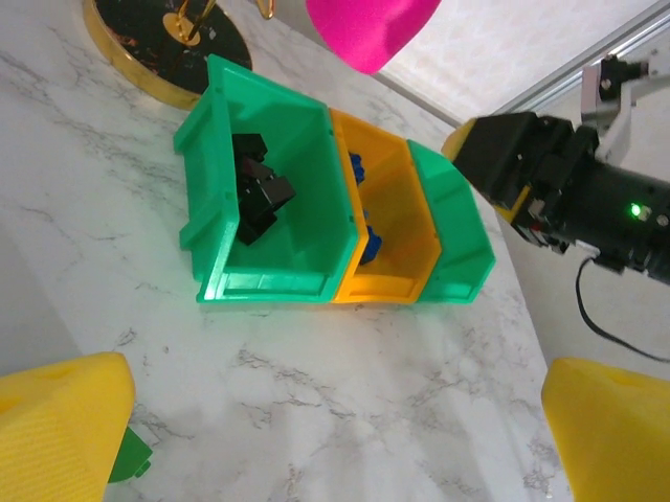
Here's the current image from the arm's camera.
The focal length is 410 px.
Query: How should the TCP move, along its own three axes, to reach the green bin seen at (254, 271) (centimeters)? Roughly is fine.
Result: 6 centimeters to the left / 9 centimeters down / 18 centimeters forward
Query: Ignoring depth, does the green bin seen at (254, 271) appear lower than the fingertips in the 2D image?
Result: no
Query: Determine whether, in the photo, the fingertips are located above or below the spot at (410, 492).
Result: above
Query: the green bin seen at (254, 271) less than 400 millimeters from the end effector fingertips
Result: yes
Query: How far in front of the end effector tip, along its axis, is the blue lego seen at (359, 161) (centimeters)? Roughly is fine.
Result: 37 centimeters
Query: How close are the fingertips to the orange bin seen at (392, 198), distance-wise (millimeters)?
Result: 385 millimeters
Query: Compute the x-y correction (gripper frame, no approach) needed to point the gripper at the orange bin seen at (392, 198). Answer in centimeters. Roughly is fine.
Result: 6 centimeters to the right / 11 centimeters down
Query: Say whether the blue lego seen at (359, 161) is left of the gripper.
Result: no
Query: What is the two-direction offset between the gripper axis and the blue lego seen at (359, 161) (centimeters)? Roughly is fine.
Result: 2 centimeters to the right / 7 centimeters down
